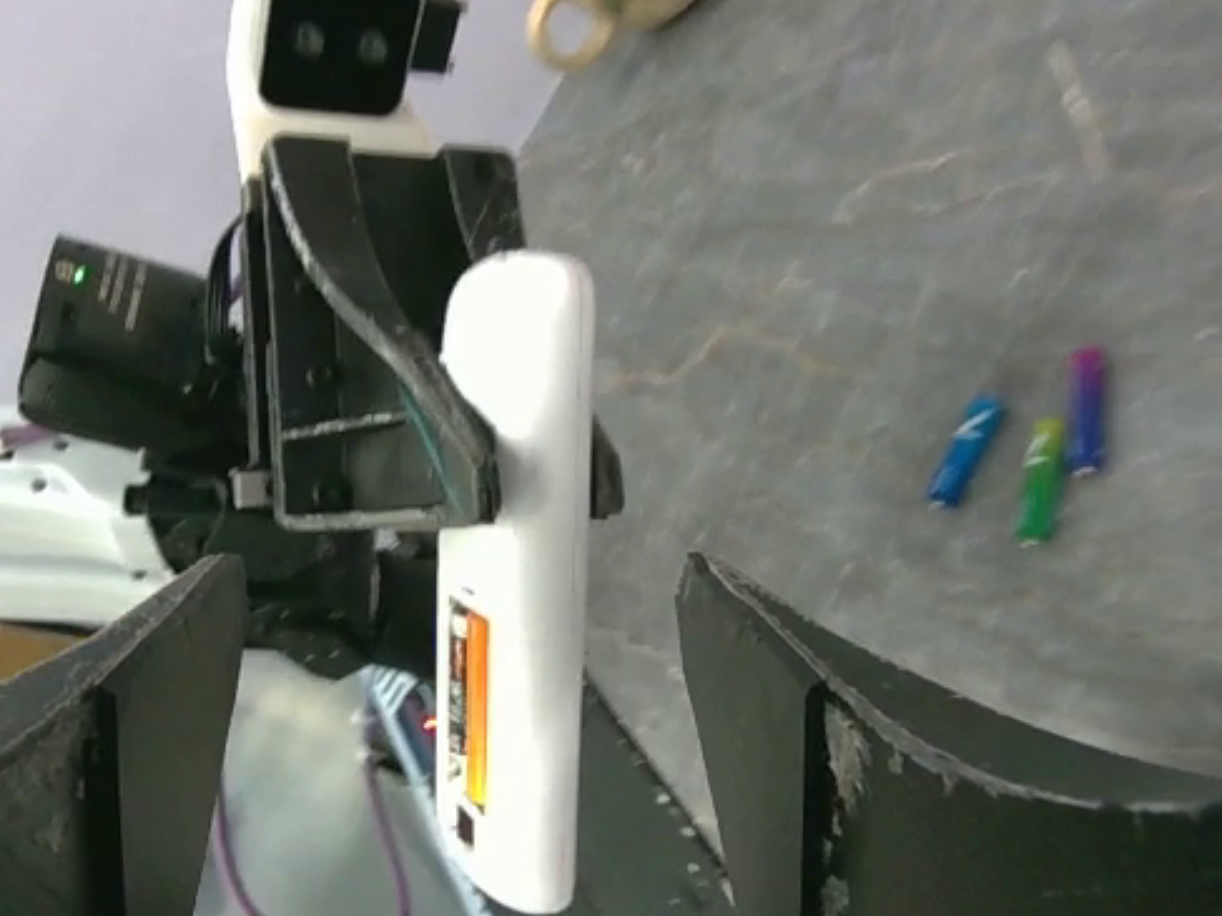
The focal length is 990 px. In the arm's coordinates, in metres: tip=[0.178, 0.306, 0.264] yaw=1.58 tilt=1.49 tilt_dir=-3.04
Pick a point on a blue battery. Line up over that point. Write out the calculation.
Blue battery: at (982, 417)
Spot straight below the gripper: (1104, 807)
Error right in the picture ≈ 0.007 m, ignoring height (the point only appears left of the landing spot because of the viewpoint)
Error up in the picture ≈ 0.133 m
Picture right, in the arm's axes = (cos(yaw), sin(yaw)) = (cos(1.58), sin(1.58)) = (-0.009, 1.000)
Picture up, in the arm's axes = (-sin(yaw), cos(yaw)) = (-1.000, -0.009)
Move = error right × picture right + error up × picture up = 0.007 × (-0.009, 1.000) + 0.133 × (-1.000, -0.009) = (-0.133, 0.006) m
New position = tip + move = (0.178, 0.306) + (-0.133, 0.006) = (0.045, 0.312) m
Length of the move = √((-0.133)² + 0.006²) = 0.133 m
Lined up before the move (within 0.02 m)? 0.133 ≥ 0.02, so no
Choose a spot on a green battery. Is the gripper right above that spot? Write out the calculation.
Green battery: at (1042, 465)
Spot straight below the gripper: (1104, 807)
Error right in the picture ≈ 0.020 m, ignoring height (the point only appears left of the landing spot because of the viewpoint)
Error up in the picture ≈ 0.107 m
Picture right, in the arm's axes = (cos(yaw), sin(yaw)) = (cos(1.58), sin(1.58)) = (-0.009, 1.000)
Picture up, in the arm's axes = (-sin(yaw), cos(yaw)) = (-1.000, -0.009)
Move = error right × picture right + error up × picture up = 0.020 × (-0.009, 1.000) + 0.107 × (-1.000, -0.009) = (-0.107, 0.019) m
New position = tip + move = (0.178, 0.306) + (-0.107, 0.019) = (0.071, 0.325) m
Length of the move = √((-0.107)² + 0.019²) = 0.109 m
Lined up (within 0.02 m)? 0.109 ≥ 0.02, so no
